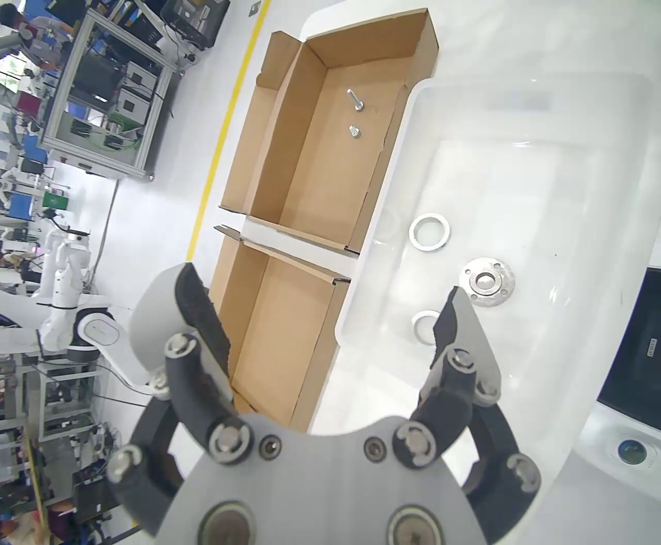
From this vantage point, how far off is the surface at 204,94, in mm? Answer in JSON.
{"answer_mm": 2174}

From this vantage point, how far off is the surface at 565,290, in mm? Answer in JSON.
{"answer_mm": 238}

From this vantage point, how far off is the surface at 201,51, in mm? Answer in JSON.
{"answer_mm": 2311}

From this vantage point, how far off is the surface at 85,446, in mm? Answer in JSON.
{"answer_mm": 3020}

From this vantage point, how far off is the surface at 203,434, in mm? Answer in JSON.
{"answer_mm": 63}

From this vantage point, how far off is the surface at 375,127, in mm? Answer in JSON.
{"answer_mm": 376}

